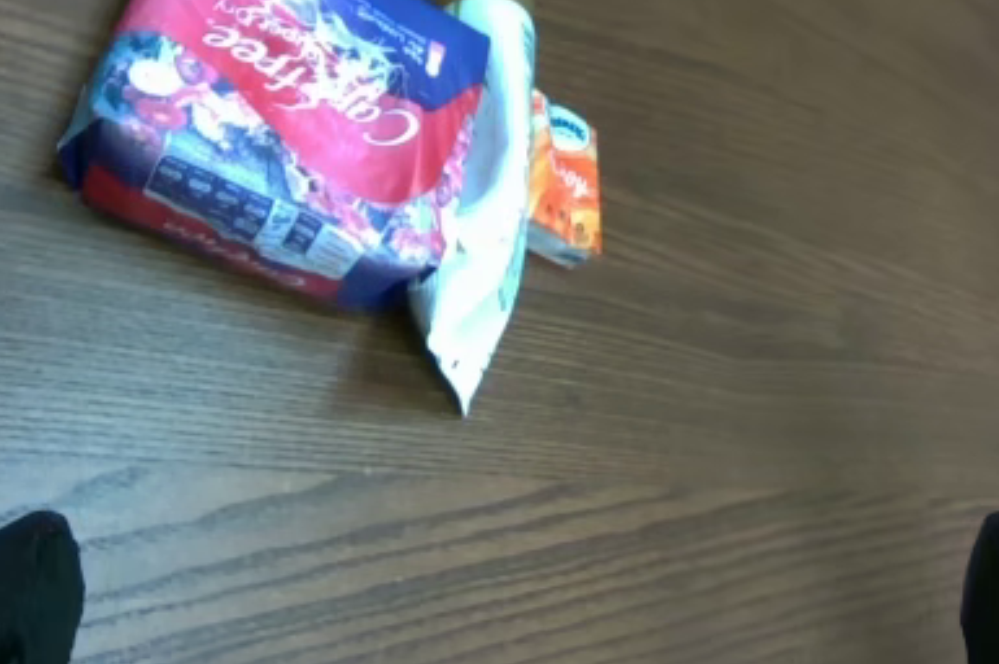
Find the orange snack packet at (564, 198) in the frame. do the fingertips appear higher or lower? Lower
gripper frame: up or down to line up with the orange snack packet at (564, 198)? Down
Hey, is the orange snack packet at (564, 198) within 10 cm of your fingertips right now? No
